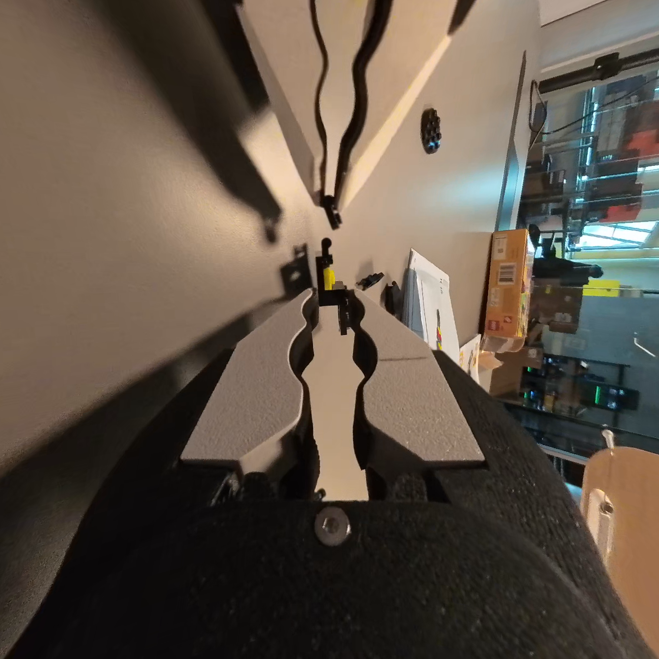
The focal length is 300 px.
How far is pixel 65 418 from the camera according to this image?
8.6cm

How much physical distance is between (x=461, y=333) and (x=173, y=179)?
36.6 cm

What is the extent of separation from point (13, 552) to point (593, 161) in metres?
4.672

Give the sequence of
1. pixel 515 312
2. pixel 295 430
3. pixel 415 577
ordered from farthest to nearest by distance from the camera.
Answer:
pixel 515 312, pixel 295 430, pixel 415 577

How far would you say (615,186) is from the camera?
3.555 metres

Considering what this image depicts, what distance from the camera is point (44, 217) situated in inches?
3.00

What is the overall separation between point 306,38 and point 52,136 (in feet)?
0.238

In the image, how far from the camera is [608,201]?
12.420ft

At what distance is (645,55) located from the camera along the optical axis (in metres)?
0.535

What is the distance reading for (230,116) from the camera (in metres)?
0.109

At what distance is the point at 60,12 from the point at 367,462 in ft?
0.451

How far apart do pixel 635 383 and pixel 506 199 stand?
5.654 metres

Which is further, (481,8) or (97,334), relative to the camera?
(481,8)

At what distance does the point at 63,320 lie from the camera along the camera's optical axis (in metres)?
0.082

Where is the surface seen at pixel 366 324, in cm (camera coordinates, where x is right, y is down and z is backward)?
(1.4, -0.2, -10.8)

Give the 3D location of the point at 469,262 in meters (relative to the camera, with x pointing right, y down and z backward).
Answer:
(0.180, -0.086, -0.375)

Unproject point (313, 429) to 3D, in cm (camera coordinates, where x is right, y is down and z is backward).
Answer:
(-0.8, 5.7, -17.3)

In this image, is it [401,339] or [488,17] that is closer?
[401,339]

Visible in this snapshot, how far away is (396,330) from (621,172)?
16.563ft

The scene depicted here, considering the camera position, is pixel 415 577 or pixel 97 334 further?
pixel 97 334

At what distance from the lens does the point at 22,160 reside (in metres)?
0.072

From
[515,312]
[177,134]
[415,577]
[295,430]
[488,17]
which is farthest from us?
[515,312]

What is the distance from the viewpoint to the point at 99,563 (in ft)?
0.168
